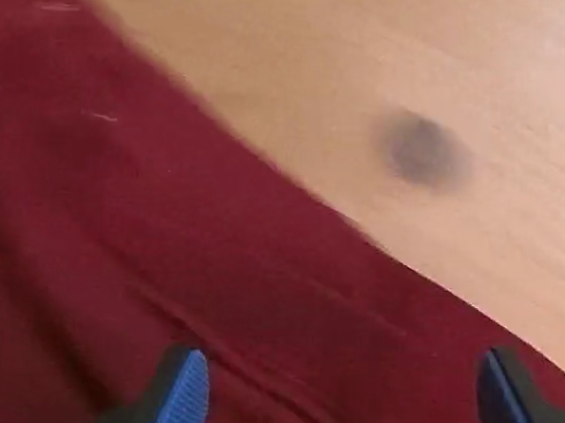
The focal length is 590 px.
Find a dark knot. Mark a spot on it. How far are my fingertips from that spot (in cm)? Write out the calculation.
Where the fingertips would meet: pixel (342, 364), depth: about 12.9 cm
Dark knot: pixel (419, 144), depth: about 21.1 cm
Forward = object depth - fingertip depth = 21.1 - 12.9 = 8.2 cm
Right of the fingertips: about 2.8 cm
Down from the fingertips: about -5.7 cm
Straight-line distance = sqrt(forward^2 + right^2 + down^2) = sqrt(8.2^2 + 2.8^2 + (-5.7)^2) = 10.4 cm
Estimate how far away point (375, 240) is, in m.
0.20
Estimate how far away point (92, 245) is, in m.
0.20
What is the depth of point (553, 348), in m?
0.18
